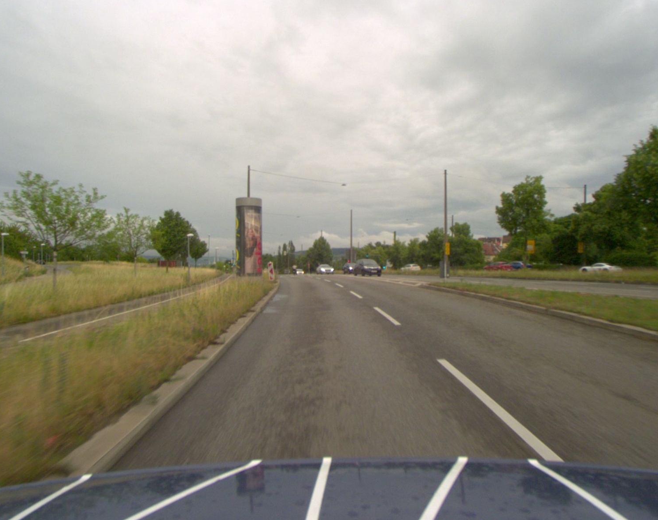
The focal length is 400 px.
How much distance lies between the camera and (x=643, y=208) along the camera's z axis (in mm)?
25504

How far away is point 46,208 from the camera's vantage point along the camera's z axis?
55.3ft

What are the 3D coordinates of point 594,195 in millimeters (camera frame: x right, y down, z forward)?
(32735, -7974, 49455)

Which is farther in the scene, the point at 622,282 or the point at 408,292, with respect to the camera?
the point at 622,282

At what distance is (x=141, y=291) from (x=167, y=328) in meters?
14.2

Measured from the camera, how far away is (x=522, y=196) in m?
34.0

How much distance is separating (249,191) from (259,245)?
67.1ft

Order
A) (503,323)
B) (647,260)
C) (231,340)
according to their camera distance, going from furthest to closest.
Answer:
(647,260)
(503,323)
(231,340)

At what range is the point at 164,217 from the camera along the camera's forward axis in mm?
41953

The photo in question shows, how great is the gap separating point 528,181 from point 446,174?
12.4 meters

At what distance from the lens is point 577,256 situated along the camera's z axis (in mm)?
53059

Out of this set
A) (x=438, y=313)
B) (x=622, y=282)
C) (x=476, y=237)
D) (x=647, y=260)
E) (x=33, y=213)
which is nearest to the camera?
(x=438, y=313)

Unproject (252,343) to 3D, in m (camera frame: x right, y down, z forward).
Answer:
(-1.49, 1.63, 7.88)

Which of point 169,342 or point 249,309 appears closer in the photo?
point 169,342

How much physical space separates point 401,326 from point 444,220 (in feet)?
128

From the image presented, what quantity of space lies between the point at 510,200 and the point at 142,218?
3038 cm

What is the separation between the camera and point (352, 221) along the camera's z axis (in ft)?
247

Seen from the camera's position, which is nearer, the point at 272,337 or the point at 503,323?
the point at 272,337

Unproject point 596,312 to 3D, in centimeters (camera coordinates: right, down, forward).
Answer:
(600, 116, 901)

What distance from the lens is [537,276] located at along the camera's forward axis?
31424mm

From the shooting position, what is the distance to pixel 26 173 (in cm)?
1641

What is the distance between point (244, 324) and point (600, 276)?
87.1ft

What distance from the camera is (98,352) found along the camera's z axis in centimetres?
575
